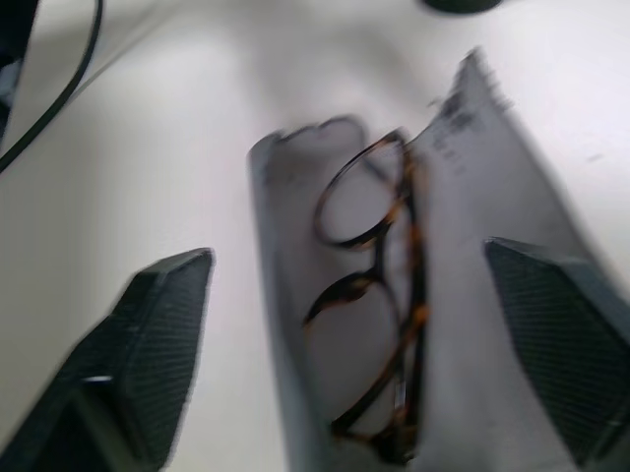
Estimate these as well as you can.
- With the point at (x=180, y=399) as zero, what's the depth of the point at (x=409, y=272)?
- 9.1 centimeters
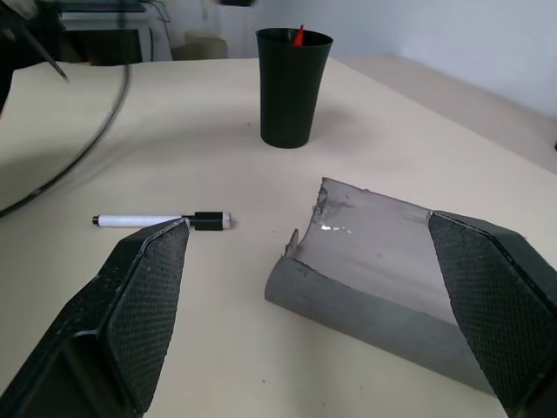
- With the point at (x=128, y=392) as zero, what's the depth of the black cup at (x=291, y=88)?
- 28.8 centimeters
